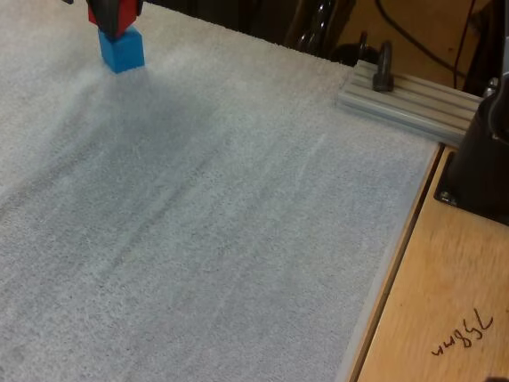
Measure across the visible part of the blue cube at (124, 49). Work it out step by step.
True size ≈ 4.9 cm
Edge pixels: (101, 52), (143, 47)
Apparent size = sqrt((143 - 101)^2 + (52 - 47)^2) = 42 px
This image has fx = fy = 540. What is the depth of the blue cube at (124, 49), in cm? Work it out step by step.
Distance = focal length * true size / apparent size = 540 * 4.9 / 42 = 63.0 cm
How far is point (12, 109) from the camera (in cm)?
58.6
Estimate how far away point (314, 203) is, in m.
0.517
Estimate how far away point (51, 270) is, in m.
0.445
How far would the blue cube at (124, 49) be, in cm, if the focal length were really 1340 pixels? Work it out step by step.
Distance = focal length * true size / apparent size = 1340 * 4.9 / 42 = 156.3 cm
